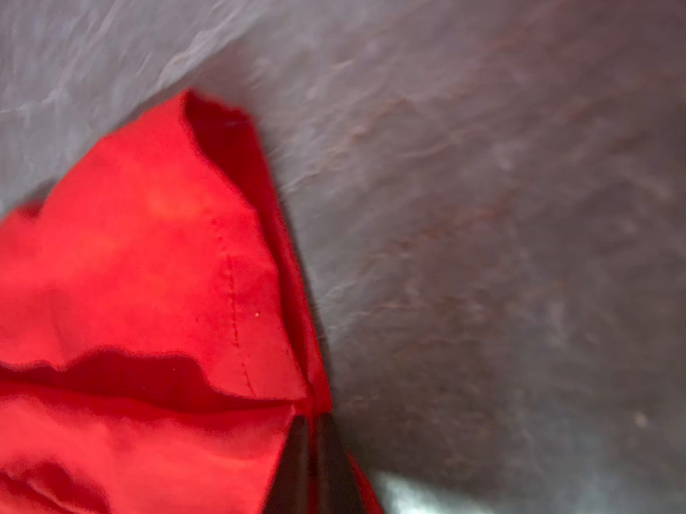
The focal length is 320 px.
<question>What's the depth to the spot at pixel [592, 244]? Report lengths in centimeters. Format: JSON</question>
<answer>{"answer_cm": 7.8}</answer>
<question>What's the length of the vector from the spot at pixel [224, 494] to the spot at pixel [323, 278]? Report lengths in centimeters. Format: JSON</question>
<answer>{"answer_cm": 8.0}</answer>
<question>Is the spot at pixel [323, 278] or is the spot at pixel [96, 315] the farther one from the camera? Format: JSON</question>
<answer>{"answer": "spot at pixel [96, 315]"}</answer>
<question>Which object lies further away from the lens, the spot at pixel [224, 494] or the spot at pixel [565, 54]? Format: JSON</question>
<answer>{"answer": "spot at pixel [224, 494]"}</answer>
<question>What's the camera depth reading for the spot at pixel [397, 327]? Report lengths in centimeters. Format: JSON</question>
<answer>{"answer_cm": 9.1}</answer>
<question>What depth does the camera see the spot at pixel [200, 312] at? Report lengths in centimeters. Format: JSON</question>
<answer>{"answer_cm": 10.7}</answer>
